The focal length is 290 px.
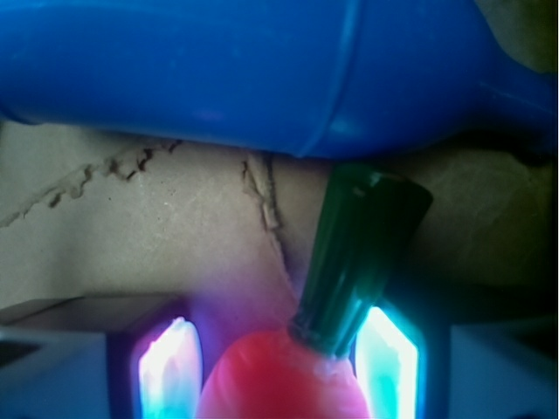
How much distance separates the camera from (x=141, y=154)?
63mm

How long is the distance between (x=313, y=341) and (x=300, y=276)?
15 mm

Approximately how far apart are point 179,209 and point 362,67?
0.046 meters

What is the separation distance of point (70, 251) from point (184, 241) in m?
0.028

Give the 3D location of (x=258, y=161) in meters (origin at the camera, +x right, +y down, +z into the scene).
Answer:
(-0.002, -0.011, 0.062)

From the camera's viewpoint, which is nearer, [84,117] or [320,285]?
[84,117]

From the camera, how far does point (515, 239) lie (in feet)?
0.203

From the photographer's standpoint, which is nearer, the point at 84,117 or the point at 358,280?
the point at 84,117

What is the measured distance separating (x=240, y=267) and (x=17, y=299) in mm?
57

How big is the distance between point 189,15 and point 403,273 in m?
0.062

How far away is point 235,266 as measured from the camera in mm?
63

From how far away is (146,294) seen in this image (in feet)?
0.211

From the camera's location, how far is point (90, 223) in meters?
0.064

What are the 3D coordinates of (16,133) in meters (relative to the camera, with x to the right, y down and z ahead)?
(-0.061, -0.019, 0.065)

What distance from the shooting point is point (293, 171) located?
6.2cm

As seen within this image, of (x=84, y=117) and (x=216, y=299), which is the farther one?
(x=216, y=299)

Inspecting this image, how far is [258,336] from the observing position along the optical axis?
0.206ft

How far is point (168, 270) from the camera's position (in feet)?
0.210

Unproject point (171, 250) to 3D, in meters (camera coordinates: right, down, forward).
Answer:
(-0.021, 0.008, 0.064)

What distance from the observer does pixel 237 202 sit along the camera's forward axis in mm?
63

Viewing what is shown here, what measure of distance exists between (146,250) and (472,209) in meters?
0.073
